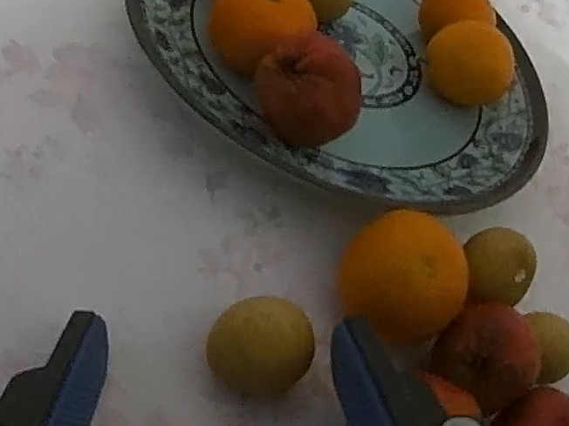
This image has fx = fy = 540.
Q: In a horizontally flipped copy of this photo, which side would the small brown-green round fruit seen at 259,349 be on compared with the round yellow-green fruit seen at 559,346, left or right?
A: right
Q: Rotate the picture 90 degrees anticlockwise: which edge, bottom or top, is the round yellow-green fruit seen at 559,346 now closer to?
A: top
